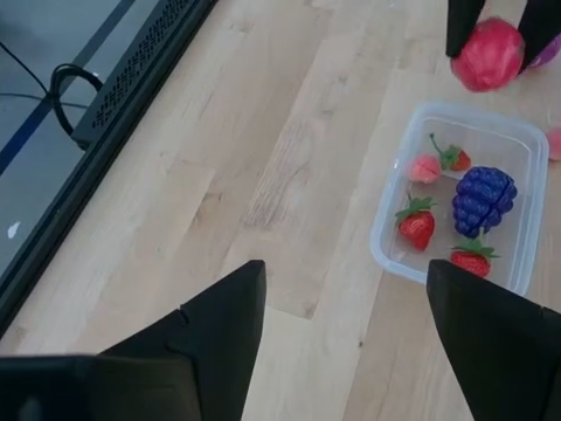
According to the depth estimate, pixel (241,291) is 0.084 m from the camera.
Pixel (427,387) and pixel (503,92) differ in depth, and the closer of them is pixel (427,387).
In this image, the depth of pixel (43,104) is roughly 1.658 m.
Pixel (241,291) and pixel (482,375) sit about 0.054 m from each other.
